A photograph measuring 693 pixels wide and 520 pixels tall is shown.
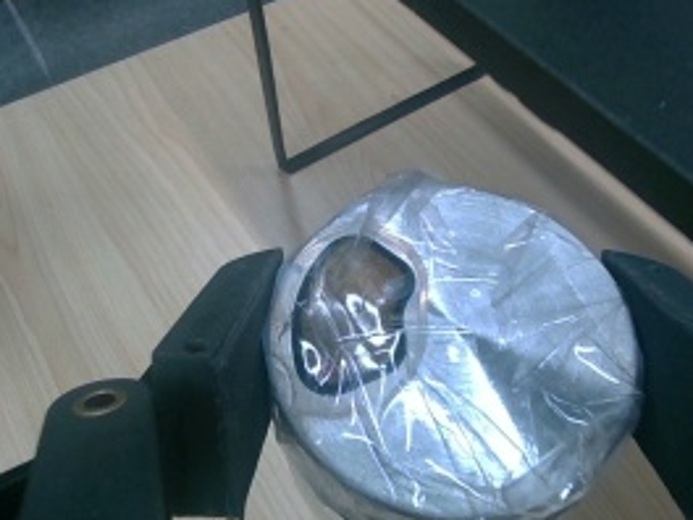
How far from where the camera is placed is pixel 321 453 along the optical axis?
7.9 cm

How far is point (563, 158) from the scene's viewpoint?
19.43 inches

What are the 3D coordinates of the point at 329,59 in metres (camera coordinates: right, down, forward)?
(-0.016, -0.201, 0.572)

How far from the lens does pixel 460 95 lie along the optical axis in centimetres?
54.1

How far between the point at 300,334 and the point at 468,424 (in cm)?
2.8

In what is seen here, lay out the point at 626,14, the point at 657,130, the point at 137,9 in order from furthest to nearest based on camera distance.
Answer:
the point at 137,9
the point at 626,14
the point at 657,130

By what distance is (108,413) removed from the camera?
0.215ft

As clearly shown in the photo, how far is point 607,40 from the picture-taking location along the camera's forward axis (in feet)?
0.679

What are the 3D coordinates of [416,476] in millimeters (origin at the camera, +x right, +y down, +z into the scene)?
(9, 29, 76)

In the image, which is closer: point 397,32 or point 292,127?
point 292,127

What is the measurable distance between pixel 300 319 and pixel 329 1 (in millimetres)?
610

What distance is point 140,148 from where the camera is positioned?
51.6 cm

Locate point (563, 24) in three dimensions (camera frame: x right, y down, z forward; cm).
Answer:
(8.3, -9.0, 21.3)

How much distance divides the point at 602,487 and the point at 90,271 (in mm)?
390

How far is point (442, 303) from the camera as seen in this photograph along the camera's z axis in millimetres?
87

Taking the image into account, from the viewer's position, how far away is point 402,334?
0.085m

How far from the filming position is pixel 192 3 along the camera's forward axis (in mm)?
1545

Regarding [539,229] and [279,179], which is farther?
[279,179]

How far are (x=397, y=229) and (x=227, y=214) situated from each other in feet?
1.294

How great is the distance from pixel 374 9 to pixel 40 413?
0.492 metres

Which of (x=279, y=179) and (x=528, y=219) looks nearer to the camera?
(x=528, y=219)

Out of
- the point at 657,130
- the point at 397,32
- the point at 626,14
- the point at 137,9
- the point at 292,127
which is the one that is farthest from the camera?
the point at 137,9

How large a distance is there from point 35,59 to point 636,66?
1.558 m
